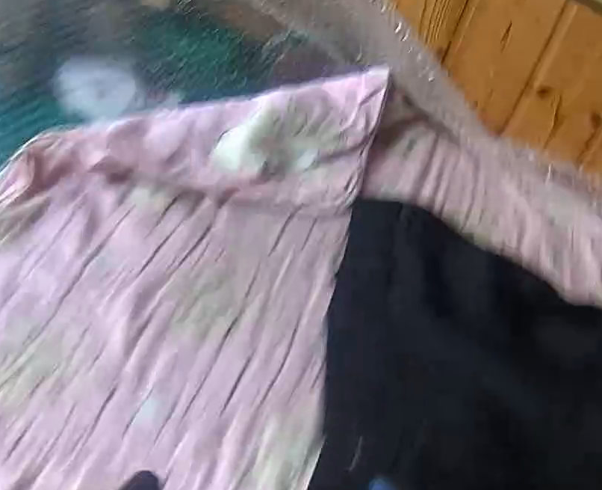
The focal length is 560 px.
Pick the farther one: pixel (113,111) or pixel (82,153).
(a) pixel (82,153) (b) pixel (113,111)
b
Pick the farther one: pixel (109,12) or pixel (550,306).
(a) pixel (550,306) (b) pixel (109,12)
b
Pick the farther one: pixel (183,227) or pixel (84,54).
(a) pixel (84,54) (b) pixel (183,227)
a
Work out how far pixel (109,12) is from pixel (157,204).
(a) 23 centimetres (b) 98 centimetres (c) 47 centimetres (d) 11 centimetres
a
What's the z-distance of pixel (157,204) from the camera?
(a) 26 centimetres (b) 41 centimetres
b
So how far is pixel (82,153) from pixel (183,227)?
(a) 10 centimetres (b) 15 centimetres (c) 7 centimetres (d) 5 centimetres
a
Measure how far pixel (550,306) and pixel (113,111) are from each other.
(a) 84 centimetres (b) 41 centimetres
b
